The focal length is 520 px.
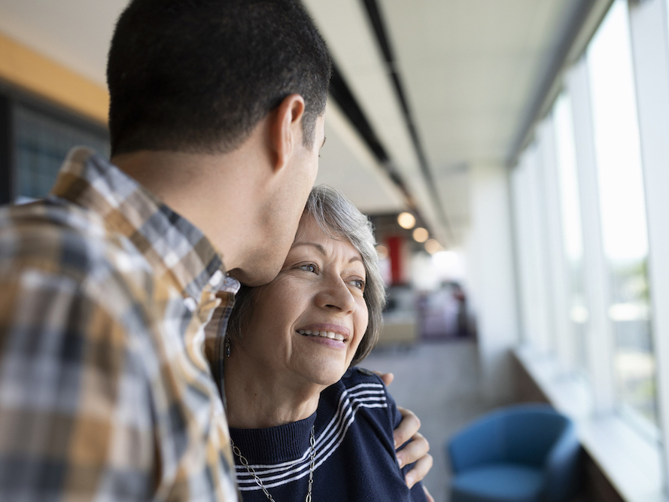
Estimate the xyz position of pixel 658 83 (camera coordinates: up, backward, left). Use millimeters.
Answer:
(849, -2600, -1647)

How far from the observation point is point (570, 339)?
5415 millimetres

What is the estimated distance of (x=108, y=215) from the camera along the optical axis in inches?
25.0

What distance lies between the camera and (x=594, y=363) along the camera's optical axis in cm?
413

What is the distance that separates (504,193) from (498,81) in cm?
369

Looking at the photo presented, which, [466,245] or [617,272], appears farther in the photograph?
[466,245]

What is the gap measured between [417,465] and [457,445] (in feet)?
7.74

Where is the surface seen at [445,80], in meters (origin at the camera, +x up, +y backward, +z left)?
(1.52, -4.61, -0.99)

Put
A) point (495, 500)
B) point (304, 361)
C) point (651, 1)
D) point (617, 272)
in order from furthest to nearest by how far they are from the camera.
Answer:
point (617, 272) → point (495, 500) → point (651, 1) → point (304, 361)

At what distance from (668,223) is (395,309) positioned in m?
10.3

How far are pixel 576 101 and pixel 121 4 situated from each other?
3.37 m

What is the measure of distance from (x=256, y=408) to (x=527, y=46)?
147 inches

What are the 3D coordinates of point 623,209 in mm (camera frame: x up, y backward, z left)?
(282, -3486, -1966)

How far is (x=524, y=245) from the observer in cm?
771

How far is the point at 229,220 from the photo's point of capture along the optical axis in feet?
2.56

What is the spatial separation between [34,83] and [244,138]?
3787 mm

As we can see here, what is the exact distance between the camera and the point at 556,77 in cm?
441

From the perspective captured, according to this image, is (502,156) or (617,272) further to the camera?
(502,156)

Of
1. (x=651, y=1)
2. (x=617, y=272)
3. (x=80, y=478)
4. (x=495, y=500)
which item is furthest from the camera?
(x=617, y=272)

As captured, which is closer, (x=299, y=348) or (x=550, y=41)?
(x=299, y=348)

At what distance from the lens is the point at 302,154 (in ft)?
2.93

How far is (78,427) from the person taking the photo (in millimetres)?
452

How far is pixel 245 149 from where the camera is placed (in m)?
0.79
